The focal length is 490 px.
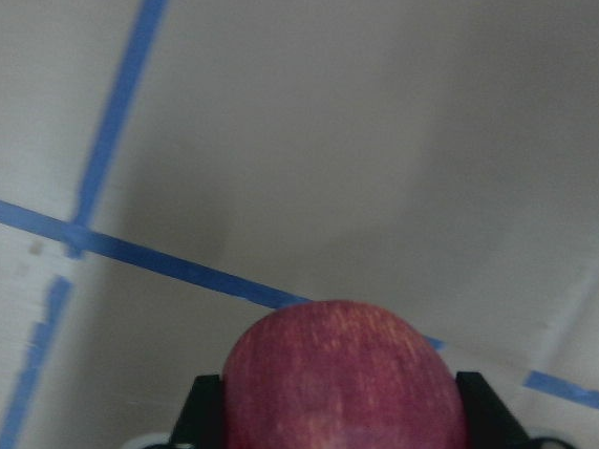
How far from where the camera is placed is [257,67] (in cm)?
19.2

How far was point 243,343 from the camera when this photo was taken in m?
0.162

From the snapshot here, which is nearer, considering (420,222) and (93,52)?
(93,52)

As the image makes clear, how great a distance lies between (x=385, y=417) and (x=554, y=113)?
0.154 meters

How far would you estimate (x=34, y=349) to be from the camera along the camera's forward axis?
0.209 metres

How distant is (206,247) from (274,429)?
0.303 ft

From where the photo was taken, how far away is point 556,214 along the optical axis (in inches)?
8.66

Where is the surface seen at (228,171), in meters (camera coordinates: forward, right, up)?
(0.200, -0.029, 0.022)

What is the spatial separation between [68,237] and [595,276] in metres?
0.237

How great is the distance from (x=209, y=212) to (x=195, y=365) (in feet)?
0.230

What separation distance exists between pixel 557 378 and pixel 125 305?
0.208 m

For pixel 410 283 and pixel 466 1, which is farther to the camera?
pixel 410 283

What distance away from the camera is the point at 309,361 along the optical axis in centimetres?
14.6

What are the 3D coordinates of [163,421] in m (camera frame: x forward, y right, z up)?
(0.222, -0.062, -0.089)

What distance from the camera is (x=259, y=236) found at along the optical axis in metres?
0.208

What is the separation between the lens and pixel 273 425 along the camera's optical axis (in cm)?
13.3

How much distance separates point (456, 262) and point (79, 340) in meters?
0.169

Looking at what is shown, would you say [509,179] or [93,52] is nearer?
[93,52]

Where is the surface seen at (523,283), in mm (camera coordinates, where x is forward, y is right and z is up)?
(226, 104, -27)

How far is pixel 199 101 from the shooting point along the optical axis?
0.193 metres

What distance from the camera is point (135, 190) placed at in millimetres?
198
